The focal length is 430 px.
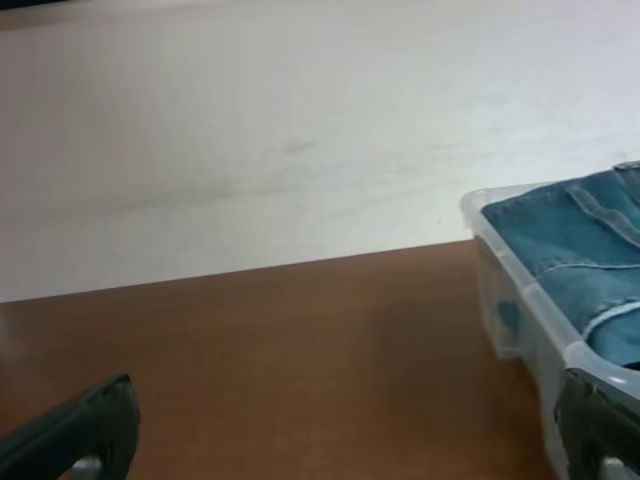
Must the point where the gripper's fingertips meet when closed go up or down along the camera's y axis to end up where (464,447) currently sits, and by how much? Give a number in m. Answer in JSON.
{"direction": "down", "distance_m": 0.120}

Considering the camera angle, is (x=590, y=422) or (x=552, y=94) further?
(x=552, y=94)

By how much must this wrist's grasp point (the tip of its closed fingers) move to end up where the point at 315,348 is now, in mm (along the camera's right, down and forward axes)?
(-10, 80, 362)

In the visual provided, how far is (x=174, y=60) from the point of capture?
558 mm

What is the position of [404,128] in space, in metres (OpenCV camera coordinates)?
(0.115, -0.150, 0.577)

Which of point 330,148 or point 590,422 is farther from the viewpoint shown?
point 330,148

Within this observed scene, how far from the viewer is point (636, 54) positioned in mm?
528

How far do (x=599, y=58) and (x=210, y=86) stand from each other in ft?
1.66

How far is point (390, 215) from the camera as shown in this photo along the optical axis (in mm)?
624

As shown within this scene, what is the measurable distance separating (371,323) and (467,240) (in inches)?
9.38

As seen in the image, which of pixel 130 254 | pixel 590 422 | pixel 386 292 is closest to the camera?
pixel 590 422

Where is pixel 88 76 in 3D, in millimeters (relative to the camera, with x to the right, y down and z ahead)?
(-294, -208, 570)

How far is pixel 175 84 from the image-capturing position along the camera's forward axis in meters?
0.57

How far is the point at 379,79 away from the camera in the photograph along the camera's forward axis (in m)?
0.56

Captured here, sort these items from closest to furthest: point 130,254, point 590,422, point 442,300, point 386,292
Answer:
point 590,422, point 442,300, point 386,292, point 130,254

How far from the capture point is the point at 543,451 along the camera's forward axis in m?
0.30

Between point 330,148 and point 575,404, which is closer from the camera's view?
point 575,404

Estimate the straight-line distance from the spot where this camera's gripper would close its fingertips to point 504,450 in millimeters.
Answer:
272

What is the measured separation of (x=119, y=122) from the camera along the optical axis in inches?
23.23

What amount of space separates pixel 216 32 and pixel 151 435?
1.492ft

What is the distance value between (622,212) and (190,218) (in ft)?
1.73

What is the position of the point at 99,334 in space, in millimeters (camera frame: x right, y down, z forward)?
(-277, 119, 564)

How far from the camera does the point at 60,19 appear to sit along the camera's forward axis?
0.55 meters

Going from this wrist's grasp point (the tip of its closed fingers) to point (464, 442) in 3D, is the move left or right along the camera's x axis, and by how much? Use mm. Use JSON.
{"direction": "right", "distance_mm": 103}

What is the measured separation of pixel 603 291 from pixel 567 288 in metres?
0.02

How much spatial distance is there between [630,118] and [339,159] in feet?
1.32

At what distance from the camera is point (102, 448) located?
0.280 feet
